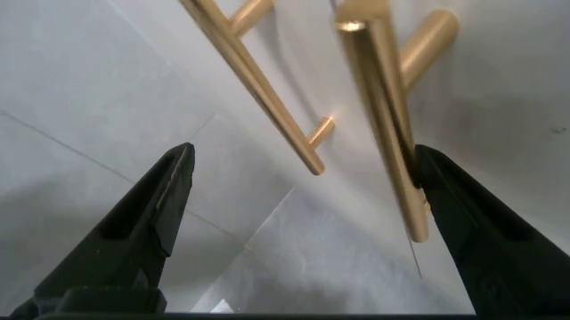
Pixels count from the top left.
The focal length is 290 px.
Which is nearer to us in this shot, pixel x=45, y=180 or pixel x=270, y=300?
Pixel x=45, y=180.
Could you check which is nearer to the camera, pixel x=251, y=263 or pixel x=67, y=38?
Pixel x=67, y=38.
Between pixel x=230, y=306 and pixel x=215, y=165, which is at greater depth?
Pixel x=230, y=306.
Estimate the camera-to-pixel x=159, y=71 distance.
53.4 centimeters.
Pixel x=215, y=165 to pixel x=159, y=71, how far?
25.7 centimeters.
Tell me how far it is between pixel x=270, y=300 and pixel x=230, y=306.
15.0 centimeters.
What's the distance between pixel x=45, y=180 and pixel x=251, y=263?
57.6 centimeters.
